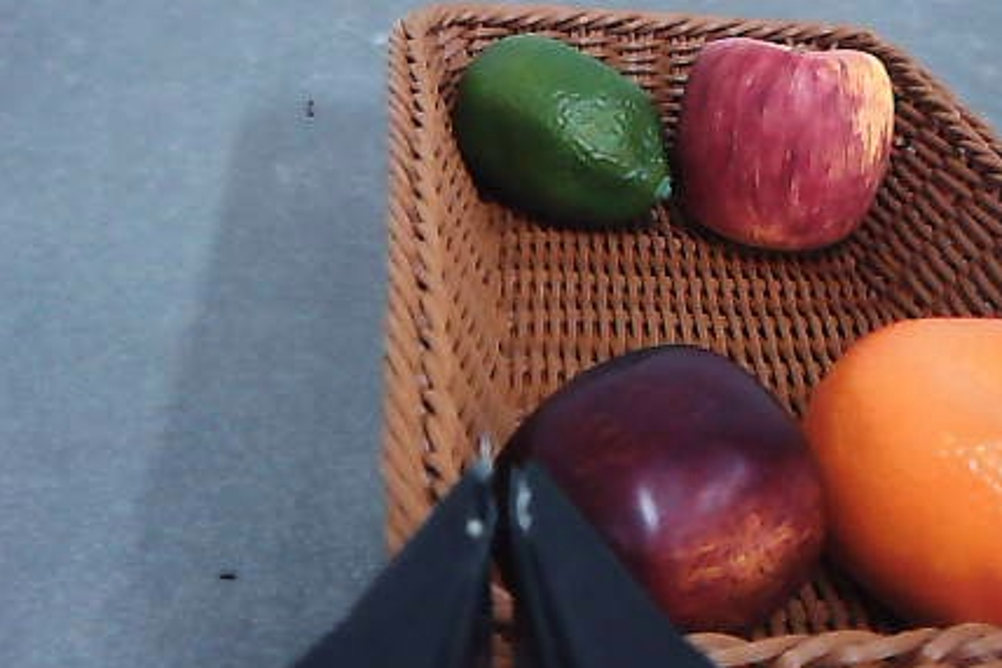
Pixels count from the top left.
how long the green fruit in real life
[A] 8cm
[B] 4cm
[A] 8cm
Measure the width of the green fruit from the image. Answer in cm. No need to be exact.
6cm
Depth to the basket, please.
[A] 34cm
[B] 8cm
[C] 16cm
[A] 34cm
